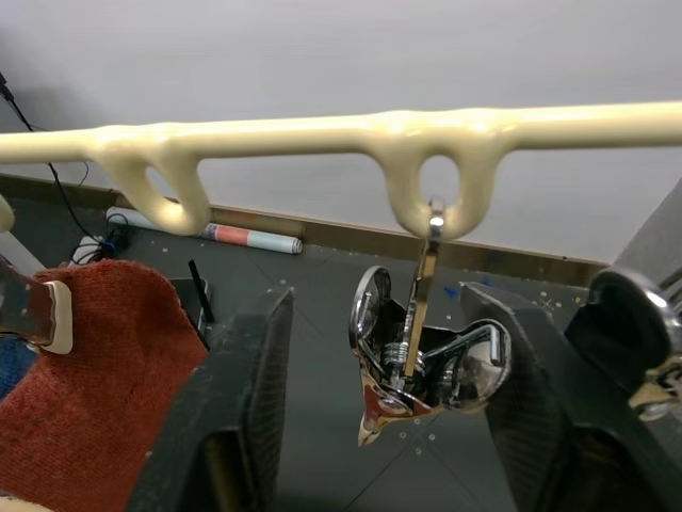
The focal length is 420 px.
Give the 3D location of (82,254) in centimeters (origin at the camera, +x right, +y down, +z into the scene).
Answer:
(-68.3, -0.7, 110.2)

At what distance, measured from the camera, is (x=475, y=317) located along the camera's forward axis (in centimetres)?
8.7

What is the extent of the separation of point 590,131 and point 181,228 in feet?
0.30

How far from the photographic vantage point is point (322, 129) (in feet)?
0.25

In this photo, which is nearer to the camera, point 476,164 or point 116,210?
point 476,164

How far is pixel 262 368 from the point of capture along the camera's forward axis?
0.229ft

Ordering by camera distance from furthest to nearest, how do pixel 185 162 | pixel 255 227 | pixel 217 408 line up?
pixel 255 227
pixel 185 162
pixel 217 408

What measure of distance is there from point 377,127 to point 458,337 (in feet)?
0.16

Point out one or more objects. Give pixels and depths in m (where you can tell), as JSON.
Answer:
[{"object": "hanger bar", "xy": [320, 133]}, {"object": "bare metal clip", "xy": [411, 369], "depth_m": 0.087}]

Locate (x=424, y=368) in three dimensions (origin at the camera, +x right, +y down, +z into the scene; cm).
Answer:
(1.8, 2.3, 8.6)

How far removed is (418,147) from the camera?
0.07m

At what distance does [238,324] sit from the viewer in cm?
7.9

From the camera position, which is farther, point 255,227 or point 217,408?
point 255,227

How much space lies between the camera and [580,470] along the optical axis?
63 mm

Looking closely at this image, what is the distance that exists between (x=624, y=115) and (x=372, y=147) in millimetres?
43

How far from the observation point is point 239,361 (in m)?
0.07

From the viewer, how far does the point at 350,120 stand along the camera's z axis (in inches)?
3.03

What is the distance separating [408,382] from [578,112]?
6.3 cm
